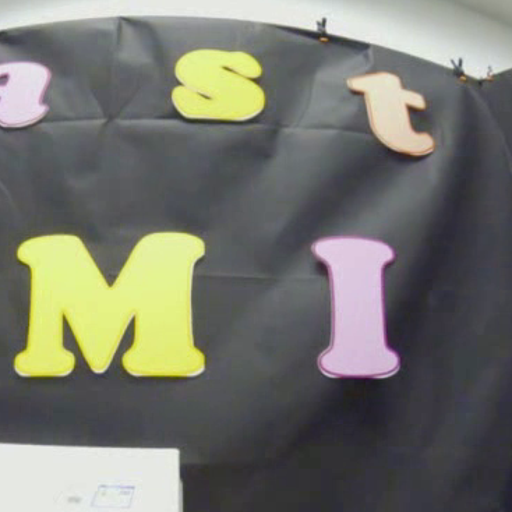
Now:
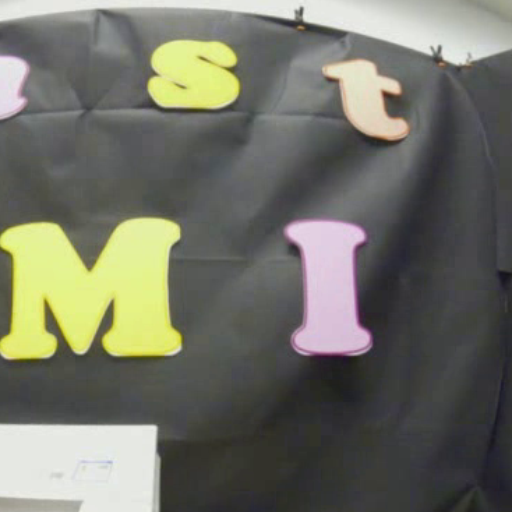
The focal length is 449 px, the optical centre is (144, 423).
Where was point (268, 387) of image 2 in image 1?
[293, 410]
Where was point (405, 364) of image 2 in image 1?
[432, 387]
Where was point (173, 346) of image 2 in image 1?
[196, 367]
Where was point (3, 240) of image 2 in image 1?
[21, 252]
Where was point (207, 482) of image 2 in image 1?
[229, 507]
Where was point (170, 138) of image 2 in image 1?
[195, 150]
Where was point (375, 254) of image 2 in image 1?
[403, 273]
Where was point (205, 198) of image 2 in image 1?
[230, 213]
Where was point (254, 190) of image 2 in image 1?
[280, 205]
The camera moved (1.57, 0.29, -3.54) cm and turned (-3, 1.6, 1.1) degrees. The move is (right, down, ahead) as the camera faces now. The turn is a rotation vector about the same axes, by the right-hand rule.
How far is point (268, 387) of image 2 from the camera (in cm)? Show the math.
Same point in image 1: (293, 410)
Lens distortion: too large to triangulate
Depth by eye ~ 89.7 cm
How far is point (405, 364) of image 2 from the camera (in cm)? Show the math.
Same point in image 1: (432, 387)
Lens distortion: too large to triangulate
Depth by eye ~ 87.5 cm
